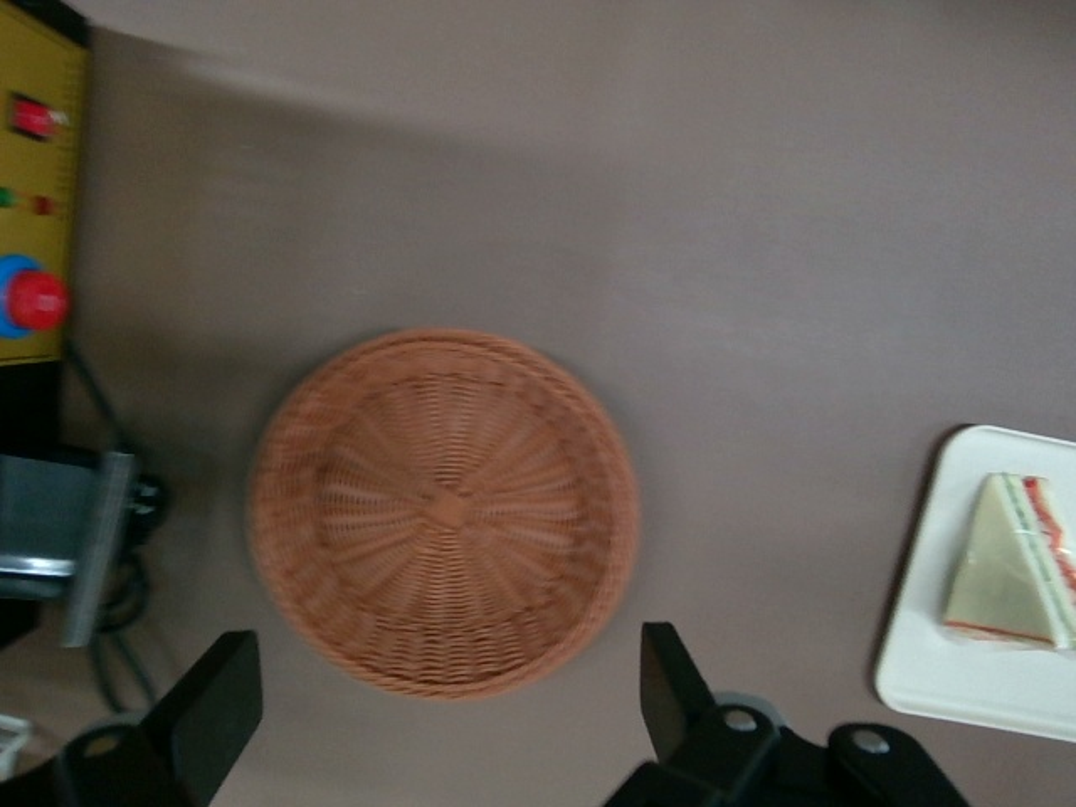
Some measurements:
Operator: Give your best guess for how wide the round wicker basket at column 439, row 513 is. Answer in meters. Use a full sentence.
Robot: Side to side, the width of the round wicker basket at column 439, row 513 is about 0.295 meters.
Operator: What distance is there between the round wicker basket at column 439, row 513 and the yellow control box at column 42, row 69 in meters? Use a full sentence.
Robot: Measured in 3D, the distance from the round wicker basket at column 439, row 513 to the yellow control box at column 42, row 69 is 0.412 meters.
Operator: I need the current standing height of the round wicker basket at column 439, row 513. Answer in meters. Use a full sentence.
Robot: The round wicker basket at column 439, row 513 stands 0.058 meters high.
